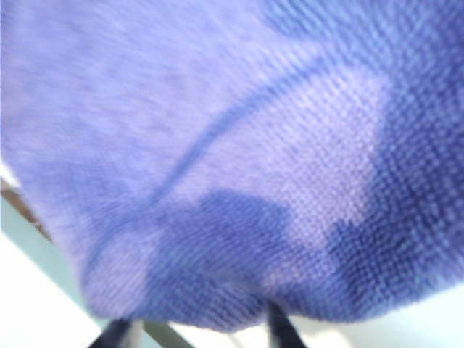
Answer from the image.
Within 0.7 inches, is the end effector aimed at the cloth at pixel x=220, y=157? Return a boolean.
Answer:
false
Forward distance along the tool axis, fingertips to the cloth at pixel x=220, y=157? Give it in inches.
Answer:
approximately 0.9 inches
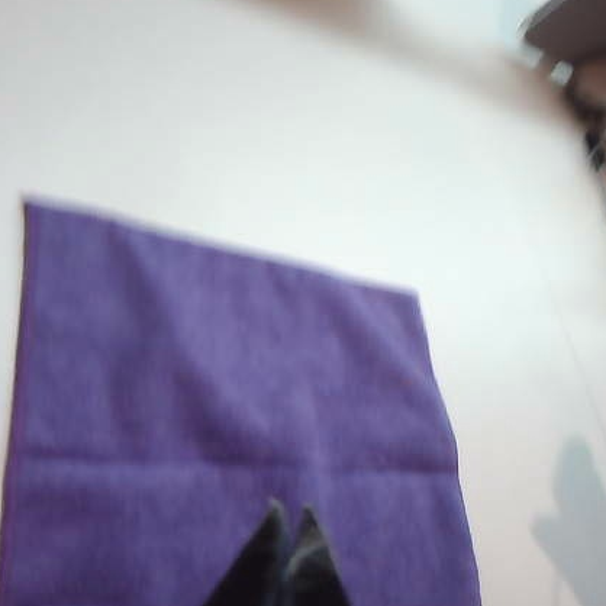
Forward distance along the tool axis, fingertips to the cloth at pixel x=202, y=383? Give it in inches.
Answer:
approximately 9.2 inches
